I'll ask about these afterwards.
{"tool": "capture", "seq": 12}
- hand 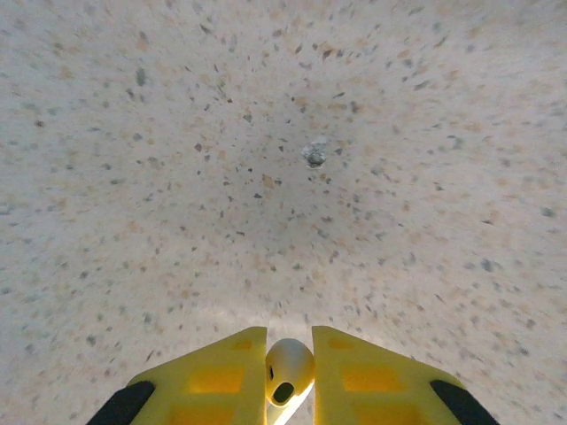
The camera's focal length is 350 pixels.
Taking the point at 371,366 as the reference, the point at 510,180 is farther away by 0.046 m.
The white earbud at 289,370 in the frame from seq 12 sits 0.082 m from the camera.
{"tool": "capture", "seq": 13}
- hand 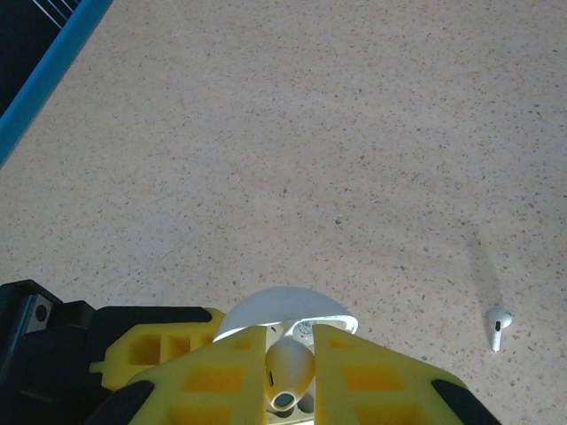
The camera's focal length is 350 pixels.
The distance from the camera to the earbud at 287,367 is 0.089 m.
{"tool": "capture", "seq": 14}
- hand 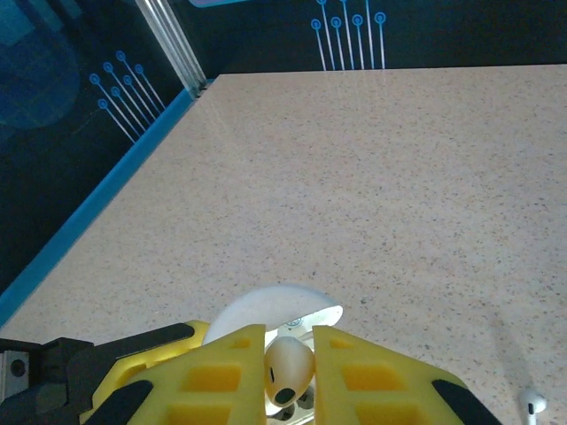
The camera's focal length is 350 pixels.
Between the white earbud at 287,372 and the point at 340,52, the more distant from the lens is the point at 340,52.
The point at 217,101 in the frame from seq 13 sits 0.422 m from the camera.
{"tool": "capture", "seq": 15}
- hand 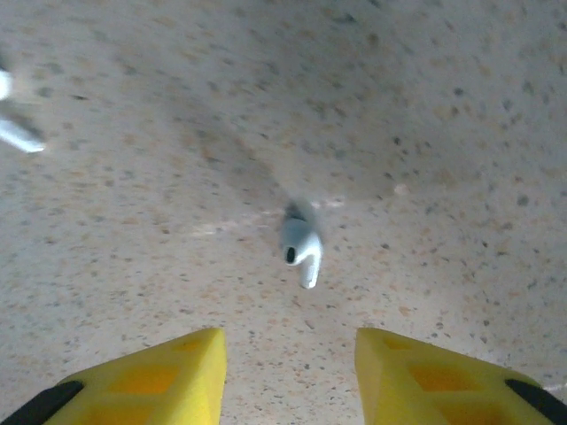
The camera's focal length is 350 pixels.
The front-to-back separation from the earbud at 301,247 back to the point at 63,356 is 0.073 m.
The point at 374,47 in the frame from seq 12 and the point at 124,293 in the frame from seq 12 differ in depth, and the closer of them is the point at 374,47 in the frame from seq 12.
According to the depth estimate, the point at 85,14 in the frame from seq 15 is 0.098 m from the camera.
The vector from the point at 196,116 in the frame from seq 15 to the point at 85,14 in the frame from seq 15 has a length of 0.041 m.
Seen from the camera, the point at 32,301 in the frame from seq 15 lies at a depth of 0.169 m.
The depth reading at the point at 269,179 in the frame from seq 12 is 0.121 m.
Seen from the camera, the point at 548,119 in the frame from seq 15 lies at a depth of 0.099 m.
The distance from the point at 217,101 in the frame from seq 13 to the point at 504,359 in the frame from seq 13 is 0.388 m.
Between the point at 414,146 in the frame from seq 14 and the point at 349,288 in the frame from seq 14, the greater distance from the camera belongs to the point at 414,146 in the frame from seq 14.
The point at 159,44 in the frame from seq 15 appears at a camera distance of 0.100 m.
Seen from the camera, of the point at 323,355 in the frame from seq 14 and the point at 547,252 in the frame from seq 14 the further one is the point at 547,252 in the frame from seq 14.
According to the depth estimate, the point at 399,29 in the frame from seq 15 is 0.091 m from the camera.
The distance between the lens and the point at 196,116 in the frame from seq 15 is 0.110 m.
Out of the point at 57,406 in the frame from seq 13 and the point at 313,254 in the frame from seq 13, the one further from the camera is the point at 313,254 in the frame from seq 13.
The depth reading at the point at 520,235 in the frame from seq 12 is 0.120 m.
